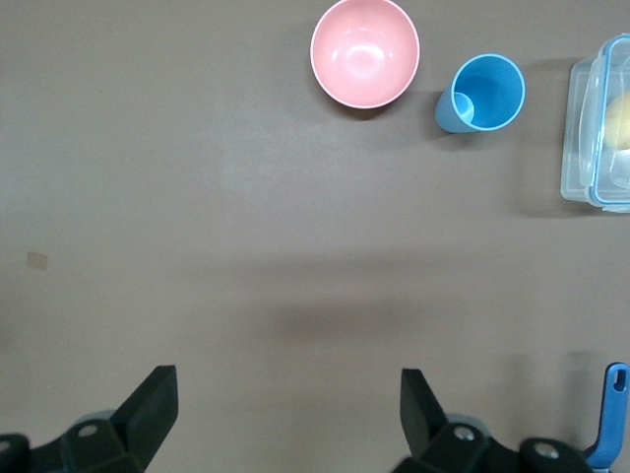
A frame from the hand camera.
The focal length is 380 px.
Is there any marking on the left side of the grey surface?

Yes, there's a small tan, roughly rectangular patch.

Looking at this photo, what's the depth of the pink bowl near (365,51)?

50.9 cm.

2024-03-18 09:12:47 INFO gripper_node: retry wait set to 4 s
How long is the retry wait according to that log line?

4 s

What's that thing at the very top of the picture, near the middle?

It's a pink bowl.

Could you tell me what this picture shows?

A pink bowl, a blue cup and a clear container with a pale yellow item inside sit on a plain greyish surface, with black robot gripper parts and a blue handle-like piece along the bottom edge.

